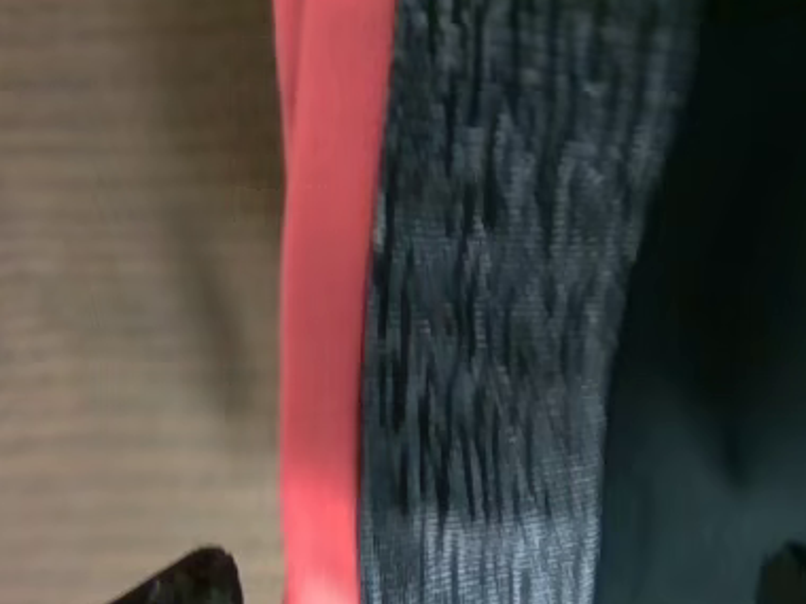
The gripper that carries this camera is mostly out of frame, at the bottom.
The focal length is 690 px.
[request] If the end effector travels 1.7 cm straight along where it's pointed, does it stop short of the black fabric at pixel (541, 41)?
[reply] Yes.
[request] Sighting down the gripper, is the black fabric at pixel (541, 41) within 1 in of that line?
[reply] No.
